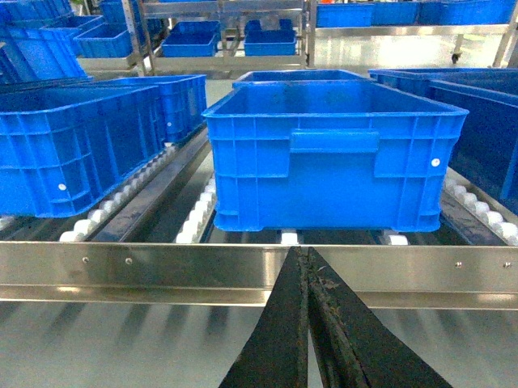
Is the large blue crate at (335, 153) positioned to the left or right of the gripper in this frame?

right

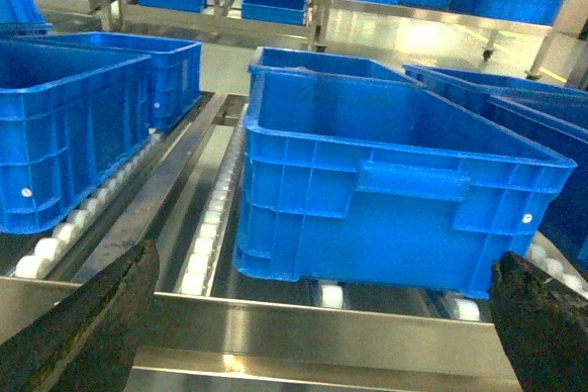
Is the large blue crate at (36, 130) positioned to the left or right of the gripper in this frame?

left

